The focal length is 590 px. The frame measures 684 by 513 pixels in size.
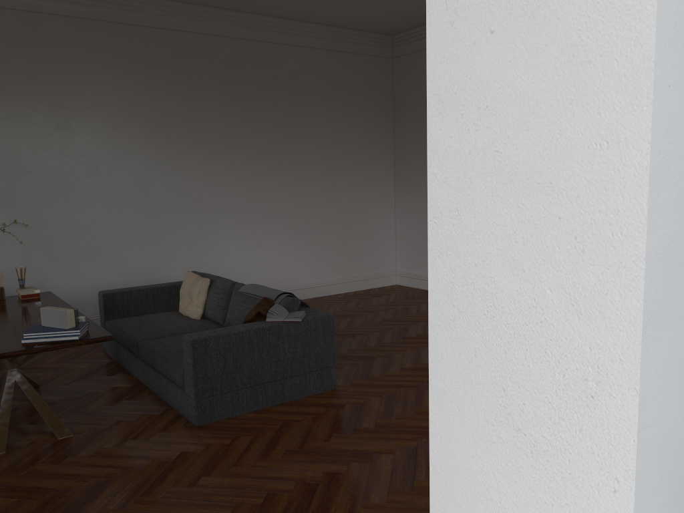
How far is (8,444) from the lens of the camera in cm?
405

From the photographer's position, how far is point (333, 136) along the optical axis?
8925 mm

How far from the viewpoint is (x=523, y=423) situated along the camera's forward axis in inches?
27.9

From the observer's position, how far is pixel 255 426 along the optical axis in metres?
4.24

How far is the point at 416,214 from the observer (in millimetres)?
9370

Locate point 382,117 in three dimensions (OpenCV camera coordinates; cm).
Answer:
(64, -241, 943)

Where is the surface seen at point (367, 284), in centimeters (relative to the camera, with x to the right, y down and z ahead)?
(42, 25, 958)

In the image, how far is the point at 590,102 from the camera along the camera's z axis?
23.5 inches

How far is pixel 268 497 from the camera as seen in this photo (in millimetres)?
3270

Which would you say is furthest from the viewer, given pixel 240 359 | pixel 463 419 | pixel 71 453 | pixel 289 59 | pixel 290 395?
pixel 289 59

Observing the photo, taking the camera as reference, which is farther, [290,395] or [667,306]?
[290,395]

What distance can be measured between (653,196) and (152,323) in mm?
5333

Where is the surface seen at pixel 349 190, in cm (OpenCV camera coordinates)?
(12, -122, 920)

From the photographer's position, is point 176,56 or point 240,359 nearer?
point 240,359

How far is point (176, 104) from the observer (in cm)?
749

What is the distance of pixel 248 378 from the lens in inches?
176

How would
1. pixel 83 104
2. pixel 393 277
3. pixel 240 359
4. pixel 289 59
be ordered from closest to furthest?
1. pixel 240 359
2. pixel 83 104
3. pixel 289 59
4. pixel 393 277

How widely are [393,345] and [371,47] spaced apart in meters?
5.10

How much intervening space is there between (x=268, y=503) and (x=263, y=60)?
646 cm

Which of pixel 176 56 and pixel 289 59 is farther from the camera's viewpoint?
pixel 289 59

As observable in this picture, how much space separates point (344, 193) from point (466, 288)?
8.47m

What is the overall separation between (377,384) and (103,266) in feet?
13.0

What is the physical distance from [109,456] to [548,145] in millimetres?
3860
